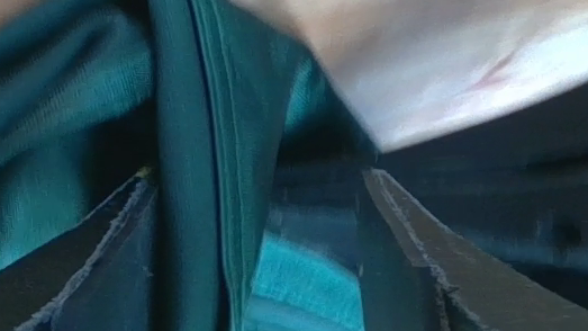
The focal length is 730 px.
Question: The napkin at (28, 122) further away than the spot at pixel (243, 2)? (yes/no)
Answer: no

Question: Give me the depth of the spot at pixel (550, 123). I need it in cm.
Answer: approximately 16.8 cm

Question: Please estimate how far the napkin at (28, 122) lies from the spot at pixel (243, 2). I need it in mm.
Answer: approximately 62 mm

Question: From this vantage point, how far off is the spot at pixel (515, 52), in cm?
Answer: approximately 27.0 cm

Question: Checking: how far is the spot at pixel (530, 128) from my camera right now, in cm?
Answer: approximately 17.1 cm

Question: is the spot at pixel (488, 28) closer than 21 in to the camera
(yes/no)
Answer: yes

